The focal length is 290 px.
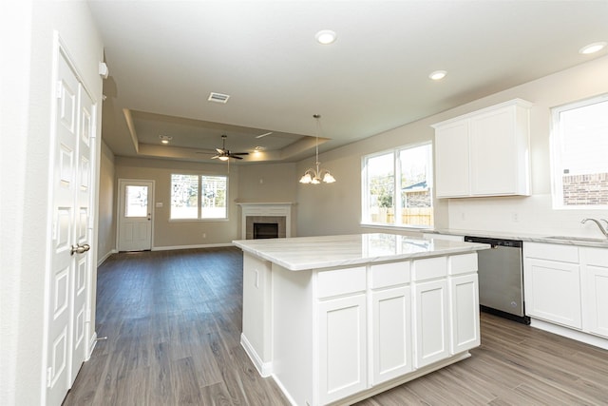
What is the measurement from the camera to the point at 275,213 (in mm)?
8930

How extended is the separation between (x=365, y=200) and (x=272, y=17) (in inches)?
174

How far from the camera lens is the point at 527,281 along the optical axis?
9.86 feet

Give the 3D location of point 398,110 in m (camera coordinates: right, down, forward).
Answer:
(1.42, -1.38, 4.29)

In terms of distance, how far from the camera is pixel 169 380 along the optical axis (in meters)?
2.05

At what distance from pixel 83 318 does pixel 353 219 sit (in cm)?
498

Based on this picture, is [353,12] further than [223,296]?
No

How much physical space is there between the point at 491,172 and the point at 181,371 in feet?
12.4

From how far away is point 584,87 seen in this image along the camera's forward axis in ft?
9.58

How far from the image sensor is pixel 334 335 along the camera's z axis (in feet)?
5.46

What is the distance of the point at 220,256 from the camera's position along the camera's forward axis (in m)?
7.22

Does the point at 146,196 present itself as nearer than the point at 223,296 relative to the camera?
No

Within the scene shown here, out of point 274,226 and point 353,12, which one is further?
point 274,226

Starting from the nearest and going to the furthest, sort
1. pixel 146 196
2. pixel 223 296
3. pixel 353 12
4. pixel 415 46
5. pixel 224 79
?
pixel 353 12
pixel 415 46
pixel 224 79
pixel 223 296
pixel 146 196

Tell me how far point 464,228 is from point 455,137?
1.28m

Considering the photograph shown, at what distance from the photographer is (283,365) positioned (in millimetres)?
1954

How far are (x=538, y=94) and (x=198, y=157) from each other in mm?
7334

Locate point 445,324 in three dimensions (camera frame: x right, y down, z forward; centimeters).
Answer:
(106, 92, 215)

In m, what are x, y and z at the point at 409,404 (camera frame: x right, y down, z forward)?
(0.66, 1.26, 1.79)

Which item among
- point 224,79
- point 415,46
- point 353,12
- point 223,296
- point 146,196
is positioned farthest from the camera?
point 146,196

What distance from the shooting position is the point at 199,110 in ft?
13.8

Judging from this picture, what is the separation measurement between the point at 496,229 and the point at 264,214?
6.50 m

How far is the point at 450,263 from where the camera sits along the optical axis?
219 cm
